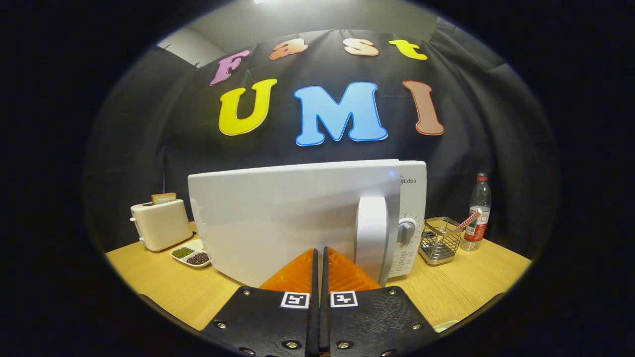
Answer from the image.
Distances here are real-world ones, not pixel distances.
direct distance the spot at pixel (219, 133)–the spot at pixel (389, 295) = 0.823 m
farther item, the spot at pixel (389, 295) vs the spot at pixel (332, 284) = The spot at pixel (332, 284)
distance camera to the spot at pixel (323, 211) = 0.148 m
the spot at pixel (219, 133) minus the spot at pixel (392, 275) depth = 0.379 m
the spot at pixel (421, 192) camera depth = 0.213 m
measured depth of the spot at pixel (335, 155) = 0.568 m
